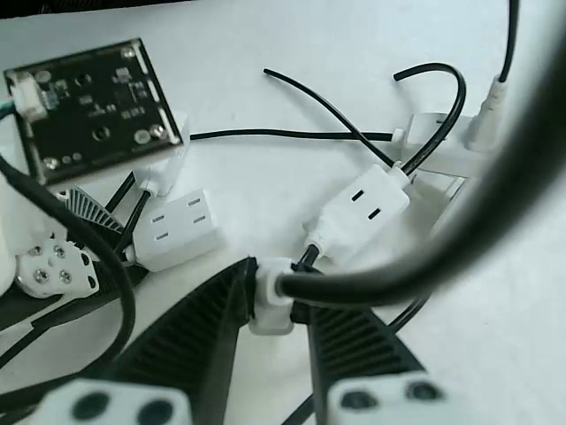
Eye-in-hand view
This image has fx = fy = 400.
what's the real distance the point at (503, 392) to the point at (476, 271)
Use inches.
2.1 in.
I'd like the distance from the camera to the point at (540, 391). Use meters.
0.169 m.
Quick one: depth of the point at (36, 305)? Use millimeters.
150 mm.
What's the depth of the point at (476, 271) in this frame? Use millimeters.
197 mm.
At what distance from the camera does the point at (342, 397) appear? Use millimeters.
73 mm.
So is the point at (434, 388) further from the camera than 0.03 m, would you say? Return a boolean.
True
